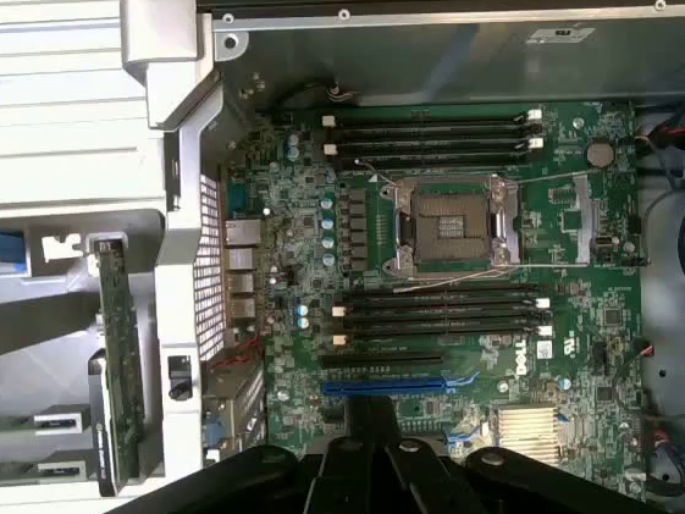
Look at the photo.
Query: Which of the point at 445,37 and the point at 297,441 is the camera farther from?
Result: point at 297,441
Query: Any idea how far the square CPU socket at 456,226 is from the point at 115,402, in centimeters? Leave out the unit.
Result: 26.2
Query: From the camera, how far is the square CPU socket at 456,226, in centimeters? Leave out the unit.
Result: 35.7
